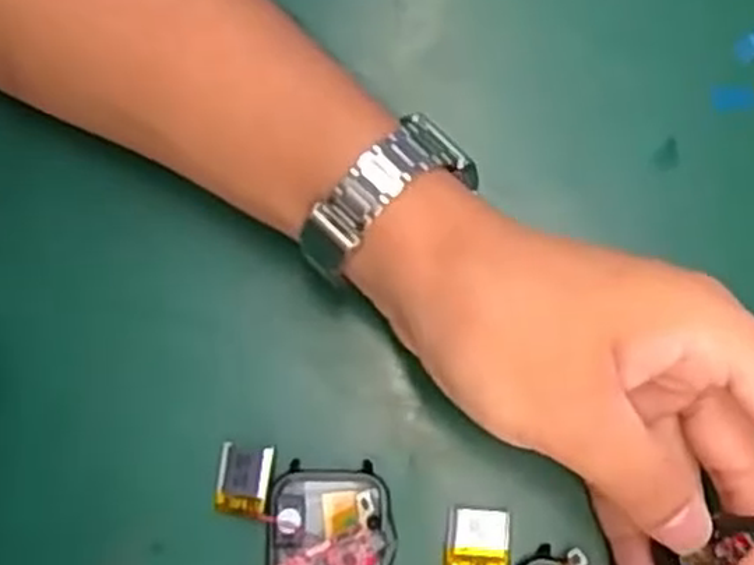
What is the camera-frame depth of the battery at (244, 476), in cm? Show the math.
Edge pixels: (252, 446), (240, 517)
Actual span across the view ≈ 2.3 cm
Apparent span = √((252 − 240)² + (517 − 446)²) = 72 px
Focal length ≈ 970 px
Distance = focal length × actual span ÷ apparent span = 970 × 2.3 ÷ 72 = 31.0 cm
